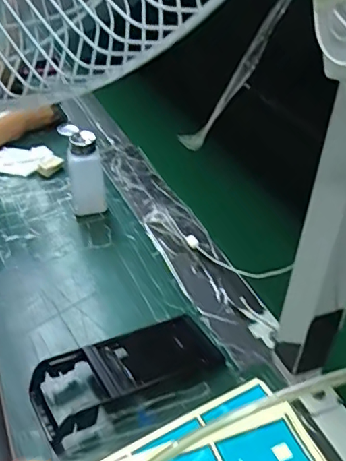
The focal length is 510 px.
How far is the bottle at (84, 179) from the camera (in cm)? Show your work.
Edge pixels: (78, 130), (92, 215)
Actual size ~ 14.0 cm
Size in the image = sqrt((92 - 78)**2 + (215 - 130)**2) = 86 px
Depth = focal length * actual size / size in the image = 510 * 14.0 / 86 = 83.0 cm
